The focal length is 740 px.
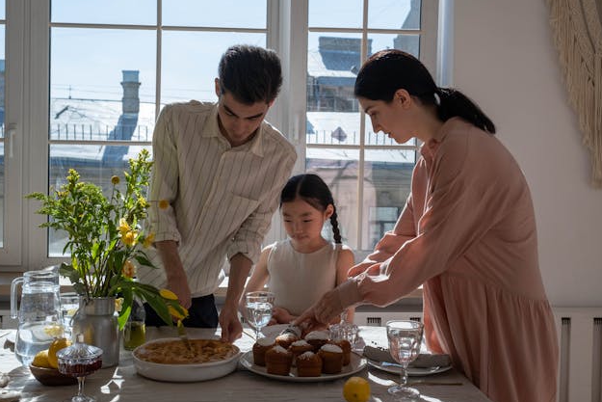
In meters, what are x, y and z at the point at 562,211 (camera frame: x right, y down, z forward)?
(1.11, 0.04, 3.14)

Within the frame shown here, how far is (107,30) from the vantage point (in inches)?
127

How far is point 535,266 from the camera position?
1.73 metres

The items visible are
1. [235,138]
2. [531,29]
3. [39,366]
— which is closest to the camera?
[39,366]

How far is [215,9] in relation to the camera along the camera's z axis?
3.26m

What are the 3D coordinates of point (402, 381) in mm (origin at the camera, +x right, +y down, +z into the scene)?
(218, 388, 1605)

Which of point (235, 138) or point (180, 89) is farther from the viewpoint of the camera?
point (180, 89)

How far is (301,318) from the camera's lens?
1.87 meters

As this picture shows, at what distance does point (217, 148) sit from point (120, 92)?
4.39 feet

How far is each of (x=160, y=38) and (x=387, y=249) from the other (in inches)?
65.9

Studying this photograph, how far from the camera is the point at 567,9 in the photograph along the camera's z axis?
304cm

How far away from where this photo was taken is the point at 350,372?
163cm

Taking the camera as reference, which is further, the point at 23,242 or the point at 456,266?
the point at 23,242

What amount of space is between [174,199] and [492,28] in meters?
1.69

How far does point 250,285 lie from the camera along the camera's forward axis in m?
2.70

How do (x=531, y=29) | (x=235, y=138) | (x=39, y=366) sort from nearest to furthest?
(x=39, y=366) → (x=235, y=138) → (x=531, y=29)

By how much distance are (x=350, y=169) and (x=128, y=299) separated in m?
1.77

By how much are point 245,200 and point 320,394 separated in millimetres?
721

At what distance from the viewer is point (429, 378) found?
65.0 inches

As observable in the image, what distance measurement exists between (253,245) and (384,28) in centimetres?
156

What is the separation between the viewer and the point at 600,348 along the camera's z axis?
315 cm

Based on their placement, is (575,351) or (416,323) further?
(575,351)

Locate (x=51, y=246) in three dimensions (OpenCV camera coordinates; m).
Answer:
(-1.10, 0.20, 3.26)
